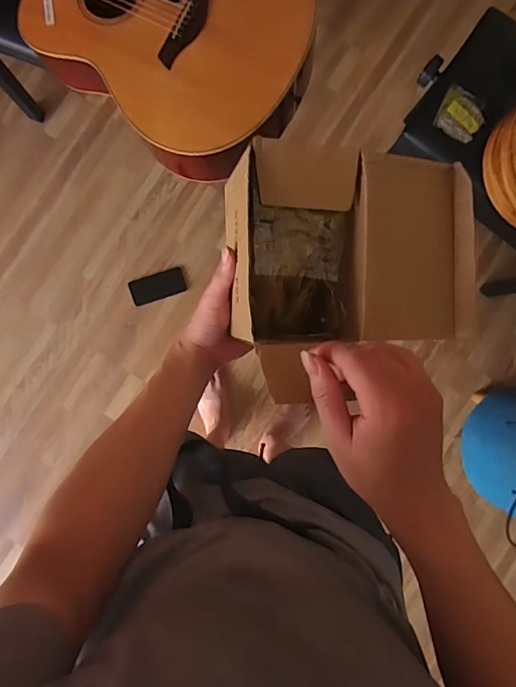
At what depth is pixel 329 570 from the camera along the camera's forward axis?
0.378 meters

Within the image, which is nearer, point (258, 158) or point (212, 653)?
point (212, 653)

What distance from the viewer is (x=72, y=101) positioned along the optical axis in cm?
145.8

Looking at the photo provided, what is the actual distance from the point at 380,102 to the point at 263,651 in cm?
169.6

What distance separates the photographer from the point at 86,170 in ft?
4.810

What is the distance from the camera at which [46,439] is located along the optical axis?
4.690 feet

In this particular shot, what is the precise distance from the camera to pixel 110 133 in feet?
4.767

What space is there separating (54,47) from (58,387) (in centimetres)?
95.9

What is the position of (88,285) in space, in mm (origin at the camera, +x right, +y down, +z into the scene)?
(-543, -186, 1447)

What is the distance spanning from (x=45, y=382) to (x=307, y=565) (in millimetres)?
1292

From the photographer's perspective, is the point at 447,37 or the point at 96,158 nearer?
the point at 96,158

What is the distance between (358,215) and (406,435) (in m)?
0.200

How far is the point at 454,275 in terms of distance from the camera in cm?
41.1

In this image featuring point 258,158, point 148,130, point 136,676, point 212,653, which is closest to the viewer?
point 136,676

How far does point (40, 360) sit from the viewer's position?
1441 millimetres

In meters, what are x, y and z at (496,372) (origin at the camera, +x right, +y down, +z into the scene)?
(0.840, 0.102, 1.590)

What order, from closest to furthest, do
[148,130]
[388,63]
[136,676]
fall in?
[136,676] → [148,130] → [388,63]

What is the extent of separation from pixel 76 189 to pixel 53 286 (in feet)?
1.070

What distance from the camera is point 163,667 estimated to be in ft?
0.752

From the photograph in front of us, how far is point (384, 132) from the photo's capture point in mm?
1562

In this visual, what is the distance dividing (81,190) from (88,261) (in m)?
0.237

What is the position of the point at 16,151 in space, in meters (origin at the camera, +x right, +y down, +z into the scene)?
(-0.783, -0.624, 1.467)
